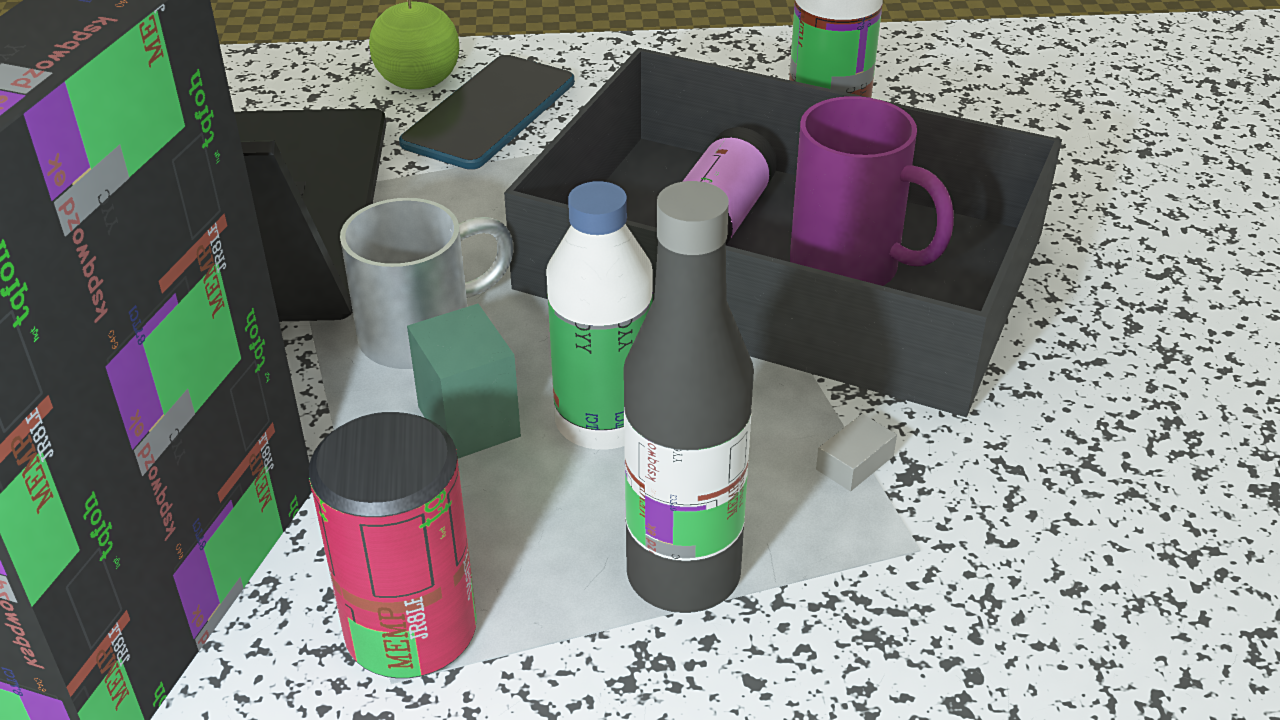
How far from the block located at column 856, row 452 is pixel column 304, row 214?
about 0.325 meters
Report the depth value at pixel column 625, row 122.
about 1.029 meters
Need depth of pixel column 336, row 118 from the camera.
about 1.072 meters
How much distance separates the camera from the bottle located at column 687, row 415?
about 0.642 meters
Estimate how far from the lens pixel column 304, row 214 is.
about 0.767 meters
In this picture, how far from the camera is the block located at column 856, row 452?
about 0.793 meters
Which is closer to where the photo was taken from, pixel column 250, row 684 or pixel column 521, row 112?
pixel column 250, row 684
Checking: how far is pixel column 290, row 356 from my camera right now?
about 0.886 meters
